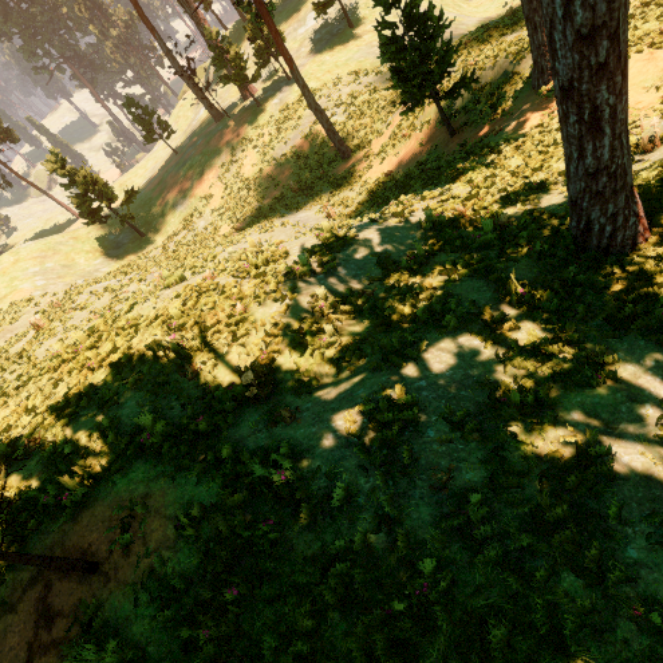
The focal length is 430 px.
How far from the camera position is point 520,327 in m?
7.39

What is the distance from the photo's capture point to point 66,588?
20.4ft

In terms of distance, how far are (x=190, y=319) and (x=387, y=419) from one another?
18.1 ft

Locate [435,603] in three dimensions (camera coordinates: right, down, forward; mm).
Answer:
(1196, 3111, 4649)

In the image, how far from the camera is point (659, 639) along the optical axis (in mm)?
4031

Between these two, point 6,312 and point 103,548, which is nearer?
point 103,548

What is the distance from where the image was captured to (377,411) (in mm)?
6332

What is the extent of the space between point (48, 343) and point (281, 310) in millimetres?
16841

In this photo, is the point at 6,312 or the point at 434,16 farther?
the point at 6,312

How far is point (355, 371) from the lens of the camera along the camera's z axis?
7.53 metres

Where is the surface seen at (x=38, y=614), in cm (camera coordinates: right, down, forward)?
(-439, 424, 619)

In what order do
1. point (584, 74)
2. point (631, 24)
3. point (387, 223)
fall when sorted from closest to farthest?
point (584, 74), point (387, 223), point (631, 24)

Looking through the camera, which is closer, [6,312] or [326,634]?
[326,634]

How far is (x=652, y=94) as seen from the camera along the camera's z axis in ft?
41.8

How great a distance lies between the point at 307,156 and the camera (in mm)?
32155

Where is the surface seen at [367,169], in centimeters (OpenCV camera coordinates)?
(218, -950, 2617)

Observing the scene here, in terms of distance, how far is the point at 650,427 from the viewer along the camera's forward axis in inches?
224

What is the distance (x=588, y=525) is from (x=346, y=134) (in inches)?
1222

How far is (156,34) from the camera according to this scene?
38.0 meters

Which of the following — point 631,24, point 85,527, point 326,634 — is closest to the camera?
point 326,634

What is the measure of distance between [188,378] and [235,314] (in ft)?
5.53

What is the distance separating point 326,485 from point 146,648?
304 cm

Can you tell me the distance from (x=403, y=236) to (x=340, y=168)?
65.3 feet
